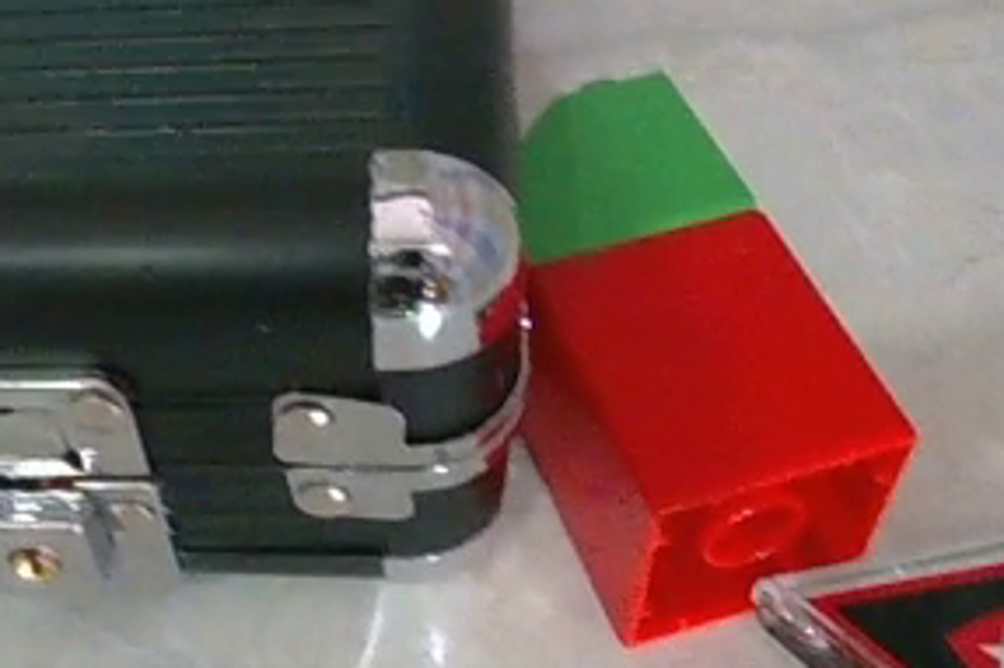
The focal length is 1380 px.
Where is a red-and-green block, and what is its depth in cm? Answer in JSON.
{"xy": [704, 361], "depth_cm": 16.0}
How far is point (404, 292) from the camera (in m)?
0.130
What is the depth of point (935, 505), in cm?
18.2
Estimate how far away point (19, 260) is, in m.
0.133
